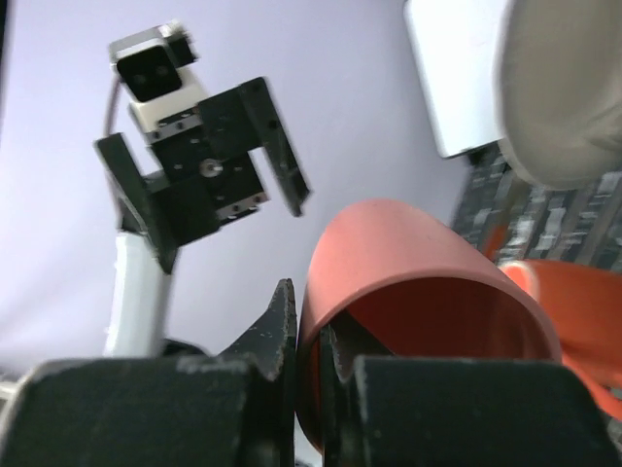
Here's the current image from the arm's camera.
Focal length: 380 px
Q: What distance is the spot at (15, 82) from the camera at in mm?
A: 724 mm
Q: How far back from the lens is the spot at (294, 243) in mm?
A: 798 mm
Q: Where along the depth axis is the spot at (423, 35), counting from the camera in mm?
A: 673 mm
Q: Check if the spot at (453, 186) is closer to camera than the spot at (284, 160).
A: no
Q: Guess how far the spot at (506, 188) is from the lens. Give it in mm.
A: 581 mm
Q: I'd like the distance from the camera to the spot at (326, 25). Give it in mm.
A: 724 mm
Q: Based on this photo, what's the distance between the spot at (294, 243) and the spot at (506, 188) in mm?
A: 410 mm
